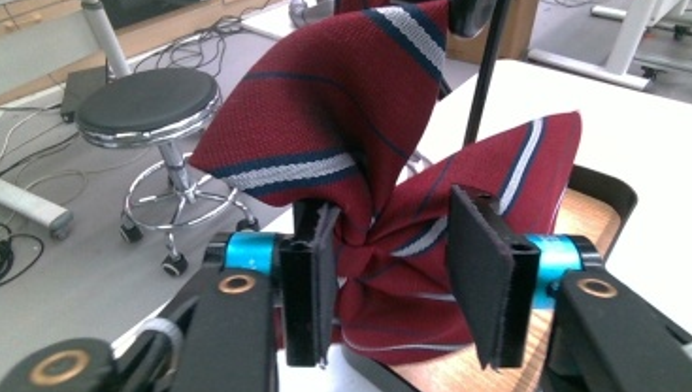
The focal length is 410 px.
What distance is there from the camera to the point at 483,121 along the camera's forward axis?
380mm

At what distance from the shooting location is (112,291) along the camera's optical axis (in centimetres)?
104.0

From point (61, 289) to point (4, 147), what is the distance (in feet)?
2.937

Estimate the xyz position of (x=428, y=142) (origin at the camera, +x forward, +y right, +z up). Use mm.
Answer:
(388, 79, 51)

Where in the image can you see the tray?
[602, 185]

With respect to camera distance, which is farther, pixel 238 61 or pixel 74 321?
pixel 238 61

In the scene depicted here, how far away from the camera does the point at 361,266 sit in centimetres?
11.7

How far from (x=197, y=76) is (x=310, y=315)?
103.5 centimetres

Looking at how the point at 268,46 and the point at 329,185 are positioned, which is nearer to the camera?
the point at 329,185

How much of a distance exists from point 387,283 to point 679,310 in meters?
0.207

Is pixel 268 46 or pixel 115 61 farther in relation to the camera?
pixel 268 46

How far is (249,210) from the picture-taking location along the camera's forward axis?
1.201 m

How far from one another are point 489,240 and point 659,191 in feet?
0.978

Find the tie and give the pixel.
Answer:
(330, 115)

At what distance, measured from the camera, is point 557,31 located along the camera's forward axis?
6.933 ft

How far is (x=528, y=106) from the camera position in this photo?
39.8 centimetres

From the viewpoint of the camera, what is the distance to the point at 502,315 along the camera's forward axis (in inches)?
2.96

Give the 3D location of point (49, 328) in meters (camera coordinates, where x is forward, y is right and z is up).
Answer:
(0.974, -0.703, -0.316)

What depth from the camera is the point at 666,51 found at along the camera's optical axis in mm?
1805
